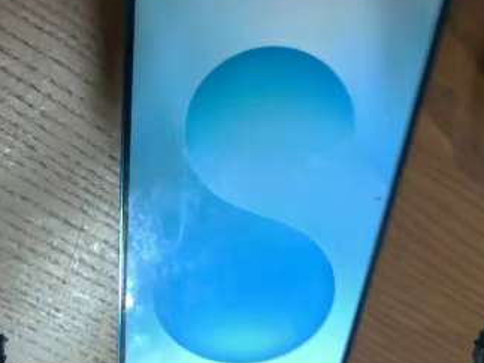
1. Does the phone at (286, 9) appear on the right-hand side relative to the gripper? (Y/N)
Y
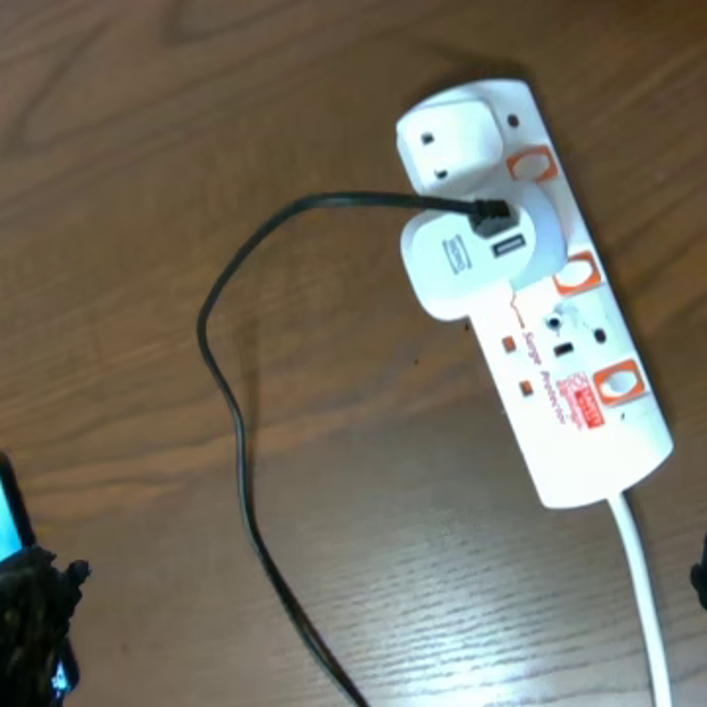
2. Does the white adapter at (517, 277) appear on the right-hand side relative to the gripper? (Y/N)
Y
